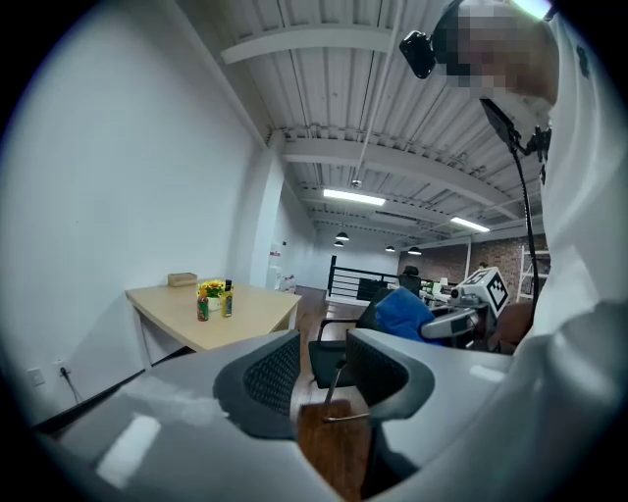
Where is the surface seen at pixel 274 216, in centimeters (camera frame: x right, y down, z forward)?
(-65.6, -57.0, 220.3)

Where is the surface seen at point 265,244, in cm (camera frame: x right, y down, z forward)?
(-73.5, -12.0, 205.3)

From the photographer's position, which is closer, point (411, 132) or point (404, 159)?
point (411, 132)

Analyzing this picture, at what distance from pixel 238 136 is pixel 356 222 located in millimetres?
3905

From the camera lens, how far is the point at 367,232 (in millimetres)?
4728

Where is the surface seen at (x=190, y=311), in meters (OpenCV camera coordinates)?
(-0.683, 0.318, 0.630)

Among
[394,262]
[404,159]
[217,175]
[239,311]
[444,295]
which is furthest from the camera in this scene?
[394,262]

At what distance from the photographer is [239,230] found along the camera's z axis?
1.785 m

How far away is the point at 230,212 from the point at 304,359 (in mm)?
1870

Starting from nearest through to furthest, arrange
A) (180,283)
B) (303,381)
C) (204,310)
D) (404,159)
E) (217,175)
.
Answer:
(204,310), (180,283), (303,381), (217,175), (404,159)

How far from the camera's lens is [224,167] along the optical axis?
127.5 cm

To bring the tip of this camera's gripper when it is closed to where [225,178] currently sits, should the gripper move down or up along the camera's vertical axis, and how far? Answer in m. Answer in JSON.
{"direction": "up", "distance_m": 0.847}

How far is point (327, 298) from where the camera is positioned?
3849 millimetres

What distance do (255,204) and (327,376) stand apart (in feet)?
6.330

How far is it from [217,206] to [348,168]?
2.377 meters

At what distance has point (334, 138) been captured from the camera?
1.922 metres

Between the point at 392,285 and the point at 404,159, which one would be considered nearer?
the point at 404,159

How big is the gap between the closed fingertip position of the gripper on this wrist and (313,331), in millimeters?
2277

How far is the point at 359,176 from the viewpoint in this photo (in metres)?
2.778

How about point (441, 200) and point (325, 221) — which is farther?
point (325, 221)

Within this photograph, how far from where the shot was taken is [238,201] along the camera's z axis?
1.656 meters

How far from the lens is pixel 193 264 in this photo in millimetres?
1132

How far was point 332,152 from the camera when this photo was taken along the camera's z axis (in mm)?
1900

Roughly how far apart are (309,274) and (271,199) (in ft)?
10.756

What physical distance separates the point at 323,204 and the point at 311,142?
95.46 inches

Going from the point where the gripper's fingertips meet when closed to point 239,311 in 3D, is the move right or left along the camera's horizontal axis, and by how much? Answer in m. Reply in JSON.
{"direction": "left", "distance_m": 0.472}

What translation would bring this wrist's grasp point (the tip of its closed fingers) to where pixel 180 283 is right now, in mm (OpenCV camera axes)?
(-1063, 186, 782)
